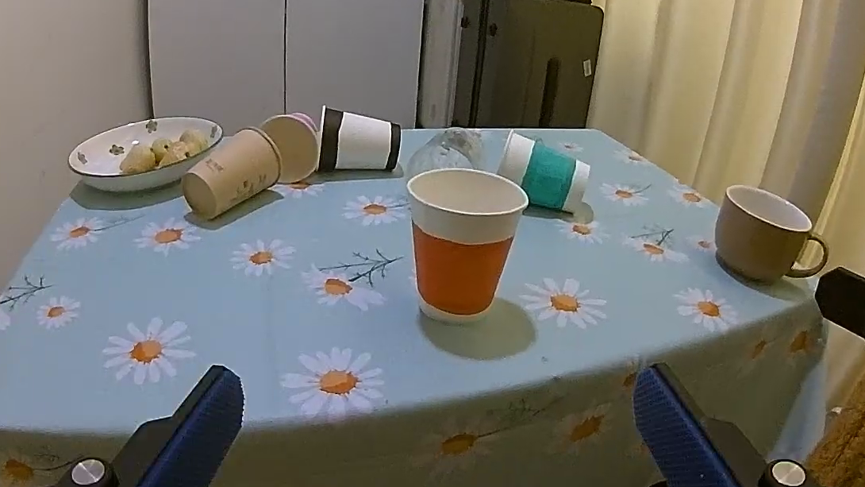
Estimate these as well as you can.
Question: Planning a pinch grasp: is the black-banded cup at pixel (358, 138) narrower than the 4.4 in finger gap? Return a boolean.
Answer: true

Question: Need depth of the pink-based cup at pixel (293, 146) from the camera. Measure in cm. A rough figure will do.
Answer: 50 cm

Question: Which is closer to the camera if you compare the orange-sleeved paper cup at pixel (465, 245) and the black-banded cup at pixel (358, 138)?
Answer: the orange-sleeved paper cup

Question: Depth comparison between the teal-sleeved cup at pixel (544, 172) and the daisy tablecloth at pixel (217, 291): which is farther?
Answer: the teal-sleeved cup

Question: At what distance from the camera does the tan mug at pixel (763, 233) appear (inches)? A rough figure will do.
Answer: 15 in

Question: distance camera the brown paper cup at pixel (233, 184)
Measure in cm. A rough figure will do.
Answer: 43 cm

